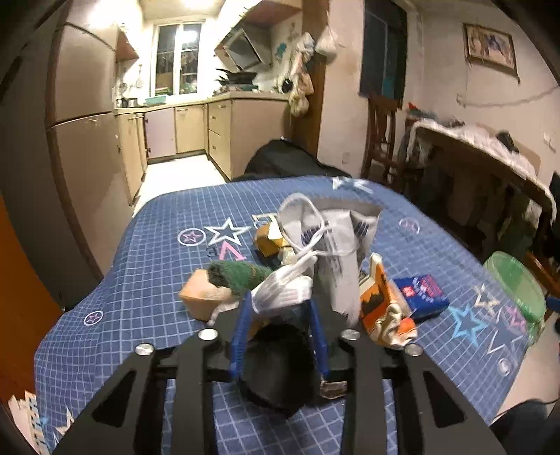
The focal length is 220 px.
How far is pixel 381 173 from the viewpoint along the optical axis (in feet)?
6.152

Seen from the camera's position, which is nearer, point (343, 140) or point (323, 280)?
point (323, 280)

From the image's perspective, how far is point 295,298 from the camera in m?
0.103

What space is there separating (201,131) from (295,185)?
273.1cm

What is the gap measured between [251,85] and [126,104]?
64.06 inches

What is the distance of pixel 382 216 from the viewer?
37.2 centimetres

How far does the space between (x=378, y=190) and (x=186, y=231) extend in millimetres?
434

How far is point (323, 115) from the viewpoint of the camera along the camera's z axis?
1.333 metres

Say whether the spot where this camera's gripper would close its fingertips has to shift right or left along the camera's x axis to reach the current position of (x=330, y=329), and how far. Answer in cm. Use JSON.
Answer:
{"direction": "right", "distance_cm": 2.0}

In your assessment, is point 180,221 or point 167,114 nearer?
point 180,221

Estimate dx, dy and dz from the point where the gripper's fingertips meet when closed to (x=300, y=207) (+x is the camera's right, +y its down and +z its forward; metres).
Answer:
(0.014, -0.056, 0.014)

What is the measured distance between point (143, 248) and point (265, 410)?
0.253 m

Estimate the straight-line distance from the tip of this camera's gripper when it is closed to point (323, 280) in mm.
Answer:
33

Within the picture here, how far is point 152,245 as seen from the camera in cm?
26.6

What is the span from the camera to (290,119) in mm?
1519

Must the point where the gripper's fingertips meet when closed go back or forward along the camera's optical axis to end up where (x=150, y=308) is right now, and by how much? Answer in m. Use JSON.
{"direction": "forward", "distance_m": 0.056}

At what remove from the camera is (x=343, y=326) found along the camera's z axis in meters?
0.081

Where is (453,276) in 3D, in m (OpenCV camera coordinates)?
(0.270, 0.058, 0.250)

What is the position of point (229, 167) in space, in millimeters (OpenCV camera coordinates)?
(-401, -570, 1611)

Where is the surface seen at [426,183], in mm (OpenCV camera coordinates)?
(1275, -478, 1509)

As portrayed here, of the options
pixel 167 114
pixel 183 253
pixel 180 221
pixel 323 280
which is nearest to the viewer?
pixel 323 280

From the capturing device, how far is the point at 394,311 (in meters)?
0.129

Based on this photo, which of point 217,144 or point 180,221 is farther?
point 217,144

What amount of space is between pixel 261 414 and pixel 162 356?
0.109 meters

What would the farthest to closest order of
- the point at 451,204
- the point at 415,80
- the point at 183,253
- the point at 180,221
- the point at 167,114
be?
the point at 167,114, the point at 415,80, the point at 451,204, the point at 180,221, the point at 183,253

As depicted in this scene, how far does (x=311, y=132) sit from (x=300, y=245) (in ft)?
5.040

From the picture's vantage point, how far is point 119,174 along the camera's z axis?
2.951 feet
